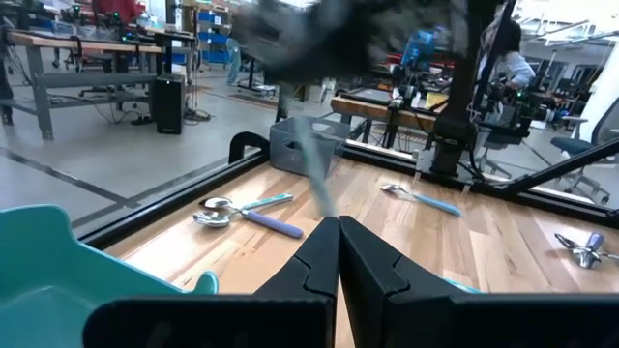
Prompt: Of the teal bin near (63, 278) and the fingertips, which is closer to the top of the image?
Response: the fingertips

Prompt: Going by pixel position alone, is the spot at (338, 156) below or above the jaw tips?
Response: above

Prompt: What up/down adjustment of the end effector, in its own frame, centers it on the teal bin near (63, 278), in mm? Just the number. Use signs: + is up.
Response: -128

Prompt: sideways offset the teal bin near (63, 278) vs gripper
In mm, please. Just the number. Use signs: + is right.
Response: -237

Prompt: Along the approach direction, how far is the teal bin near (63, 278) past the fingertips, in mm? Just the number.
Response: 136

